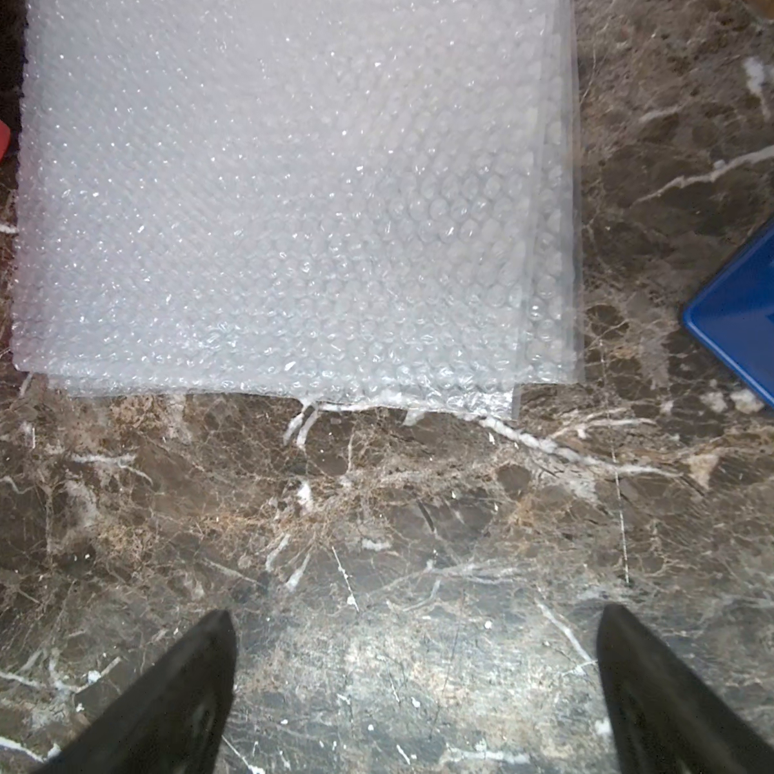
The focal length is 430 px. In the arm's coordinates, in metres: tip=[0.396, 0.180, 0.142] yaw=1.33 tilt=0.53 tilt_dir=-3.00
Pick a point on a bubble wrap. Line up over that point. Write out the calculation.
Bubble wrap: pixel (295, 181)
Spot straight below the gripper: (473, 498)
Error right in the picture ≈ -0.094 m
Error up in the picture ≈ 0.156 m
Picture right, in the arm's axes = (cos(yaw), sin(yaw)) = (cos(1.33), sin(1.33)) = (0.238, 0.971)
Picture up, in the arm's axes = (-sin(yaw), cos(yaw)) = (-0.971, 0.238)
Move = error right * picture right + error up * picture up = -0.094 * (0.238, 0.971) + 0.156 * (-0.971, 0.238) = (-0.174, -0.054) m
New position = tip + move = (0.396, 0.180) + (-0.174, -0.054) = (0.222, 0.126) m
Distance to move = sqrt((-0.174)^2 + (-0.054)^2) = 0.182 m
Lined up before the move (within 0.02 m)? 0.182 >= 0.02, so no
